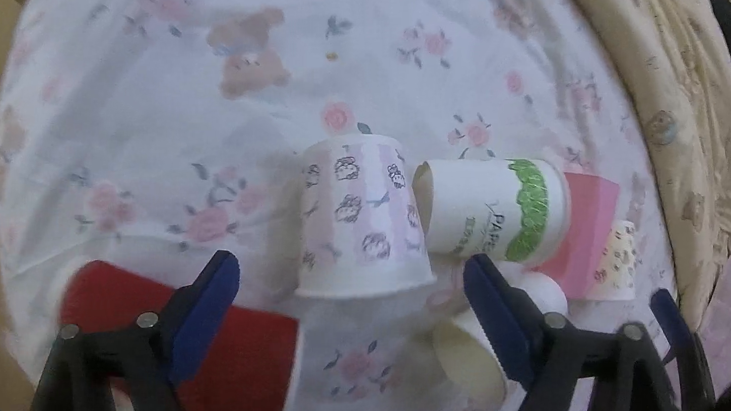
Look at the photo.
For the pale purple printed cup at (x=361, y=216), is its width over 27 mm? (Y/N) Y
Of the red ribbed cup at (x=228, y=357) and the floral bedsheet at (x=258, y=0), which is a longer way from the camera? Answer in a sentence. The floral bedsheet is the farther one.
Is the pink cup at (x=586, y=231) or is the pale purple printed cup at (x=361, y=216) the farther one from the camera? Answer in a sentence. That's the pink cup.
